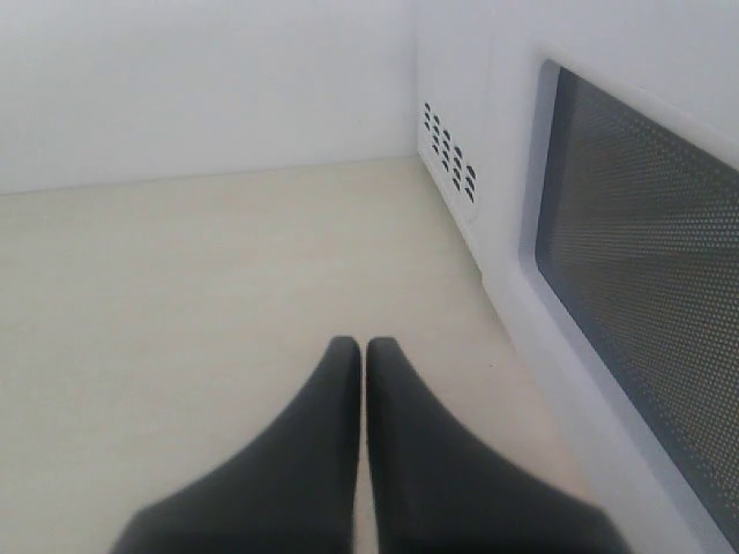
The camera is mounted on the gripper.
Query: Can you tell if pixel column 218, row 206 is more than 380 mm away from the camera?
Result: yep
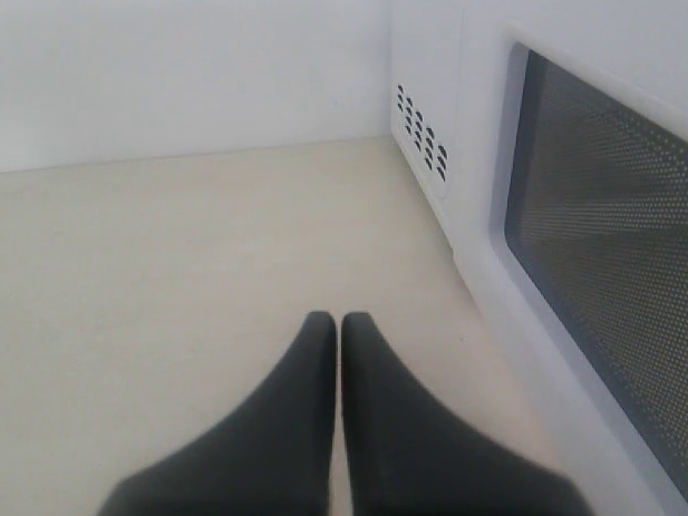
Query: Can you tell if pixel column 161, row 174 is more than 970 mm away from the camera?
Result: nope
